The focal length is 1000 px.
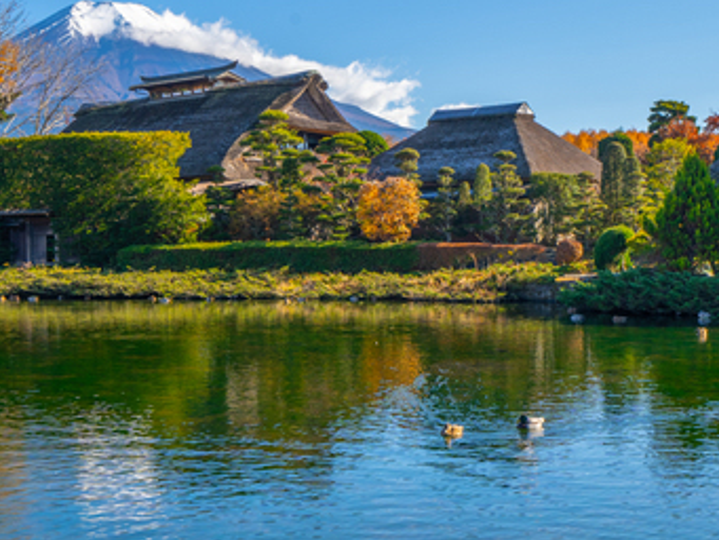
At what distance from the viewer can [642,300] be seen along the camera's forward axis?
83.1ft

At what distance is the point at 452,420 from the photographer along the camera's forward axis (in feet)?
38.1

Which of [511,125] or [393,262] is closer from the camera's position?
[393,262]

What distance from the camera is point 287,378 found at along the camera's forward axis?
15.0m

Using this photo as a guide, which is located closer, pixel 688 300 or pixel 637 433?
pixel 637 433

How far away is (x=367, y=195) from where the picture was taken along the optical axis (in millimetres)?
36534

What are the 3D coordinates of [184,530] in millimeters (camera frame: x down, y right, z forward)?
(1947, -1305, 7499)

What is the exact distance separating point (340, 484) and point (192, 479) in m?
1.34

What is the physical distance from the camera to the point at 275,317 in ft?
85.5

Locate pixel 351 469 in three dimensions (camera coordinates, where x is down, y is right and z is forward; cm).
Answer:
(186, -8, 930)

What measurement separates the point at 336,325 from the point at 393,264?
1144cm

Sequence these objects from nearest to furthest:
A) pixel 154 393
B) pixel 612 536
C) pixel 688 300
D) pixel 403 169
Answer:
pixel 612 536 < pixel 154 393 < pixel 688 300 < pixel 403 169

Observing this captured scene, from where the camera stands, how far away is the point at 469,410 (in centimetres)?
1229

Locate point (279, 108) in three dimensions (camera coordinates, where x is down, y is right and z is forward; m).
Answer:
(-7.66, -3.79, 47.75)

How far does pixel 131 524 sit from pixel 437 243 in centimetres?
2702

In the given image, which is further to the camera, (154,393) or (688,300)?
(688,300)

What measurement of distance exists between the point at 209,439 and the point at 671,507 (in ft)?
16.2

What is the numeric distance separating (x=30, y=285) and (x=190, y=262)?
225 inches

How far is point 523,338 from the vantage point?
66.8ft

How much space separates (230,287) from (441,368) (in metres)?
18.2

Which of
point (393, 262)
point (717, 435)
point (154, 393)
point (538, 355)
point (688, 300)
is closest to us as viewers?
point (717, 435)

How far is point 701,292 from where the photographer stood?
2468 cm

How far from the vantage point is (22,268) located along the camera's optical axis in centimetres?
3829
